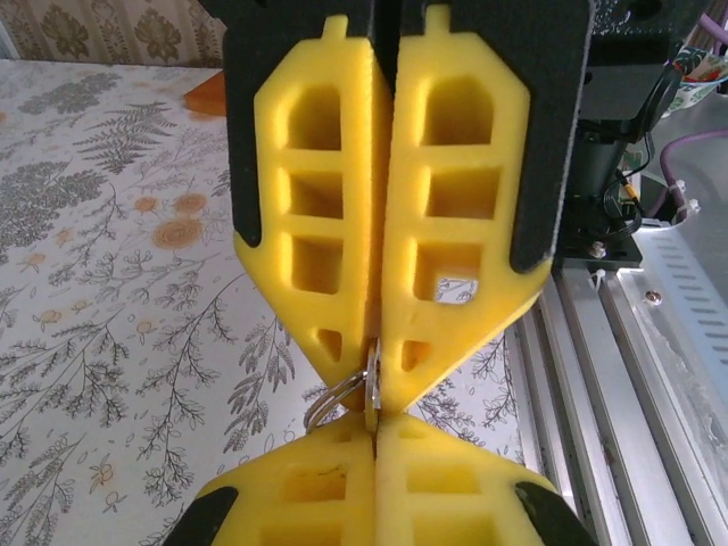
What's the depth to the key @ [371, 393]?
0.078 m.
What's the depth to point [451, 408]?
0.254 m.
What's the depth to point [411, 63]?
0.066 m.
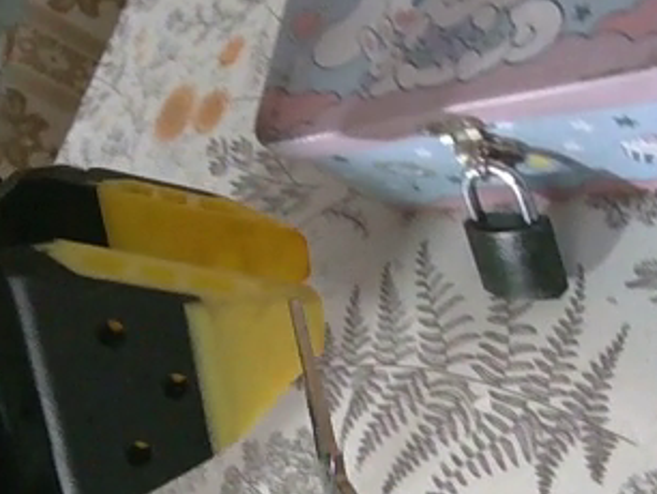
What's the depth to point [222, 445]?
0.181 m.
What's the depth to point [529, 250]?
0.270 m.
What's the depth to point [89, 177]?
0.245 m.
